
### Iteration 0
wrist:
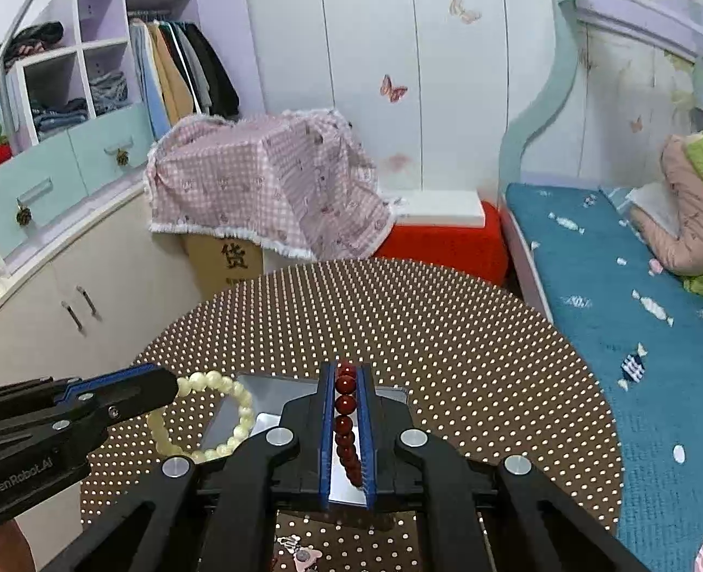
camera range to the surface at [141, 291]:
970 millimetres
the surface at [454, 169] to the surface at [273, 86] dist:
941 millimetres
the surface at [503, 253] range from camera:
1279 millimetres

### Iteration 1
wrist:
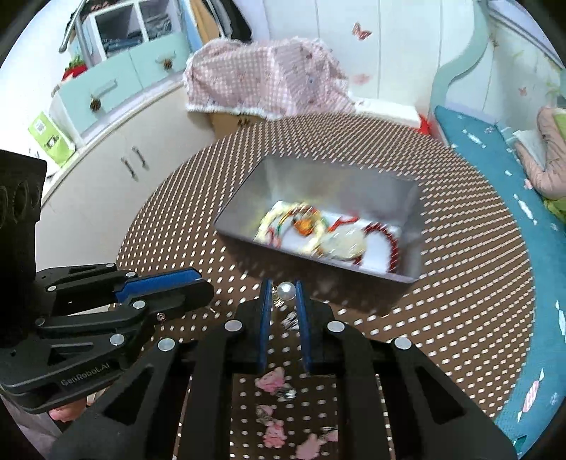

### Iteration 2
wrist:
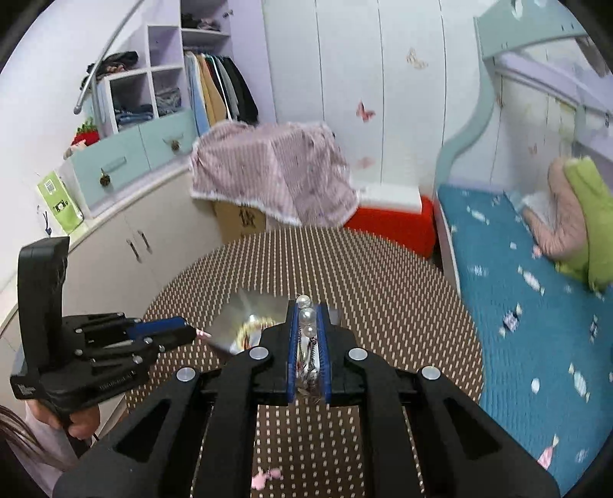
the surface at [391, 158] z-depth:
1402 millimetres
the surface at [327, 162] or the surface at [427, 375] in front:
the surface at [427, 375]
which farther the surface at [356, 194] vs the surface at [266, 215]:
the surface at [356, 194]
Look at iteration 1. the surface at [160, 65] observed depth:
702 millimetres
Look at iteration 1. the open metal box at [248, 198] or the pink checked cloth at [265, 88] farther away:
the pink checked cloth
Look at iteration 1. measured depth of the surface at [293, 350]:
153 millimetres
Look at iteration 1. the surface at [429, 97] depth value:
996 millimetres
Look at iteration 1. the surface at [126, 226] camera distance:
756 millimetres
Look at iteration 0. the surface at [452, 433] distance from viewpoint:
267 millimetres
